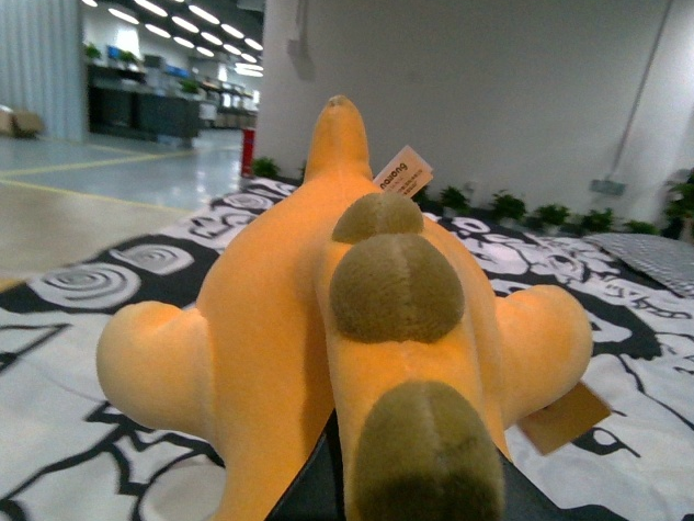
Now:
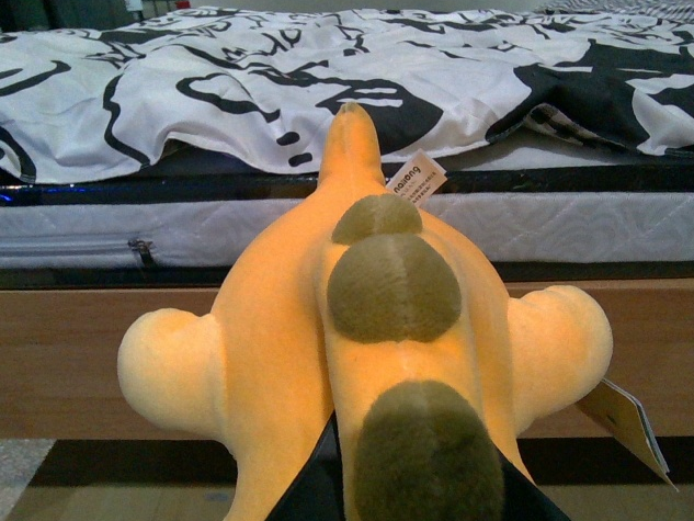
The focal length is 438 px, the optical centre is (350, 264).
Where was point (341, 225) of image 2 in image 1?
moved
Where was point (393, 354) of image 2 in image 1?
moved
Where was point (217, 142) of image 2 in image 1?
out of view
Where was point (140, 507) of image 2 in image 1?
out of view
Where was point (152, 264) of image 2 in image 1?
out of view
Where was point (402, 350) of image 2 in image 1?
moved
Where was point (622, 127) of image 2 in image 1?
out of view
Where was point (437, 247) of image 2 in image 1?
moved
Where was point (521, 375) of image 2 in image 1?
moved
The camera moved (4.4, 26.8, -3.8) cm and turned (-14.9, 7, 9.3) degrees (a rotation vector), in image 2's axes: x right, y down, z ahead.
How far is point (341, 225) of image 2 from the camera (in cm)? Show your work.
Match in image 1: it moved, so can't triangulate
Depth by eye ~ 8.4 cm
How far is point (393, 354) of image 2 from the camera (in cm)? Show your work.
Match in image 1: it moved, so can't triangulate
Depth by eye ~ 6.5 cm
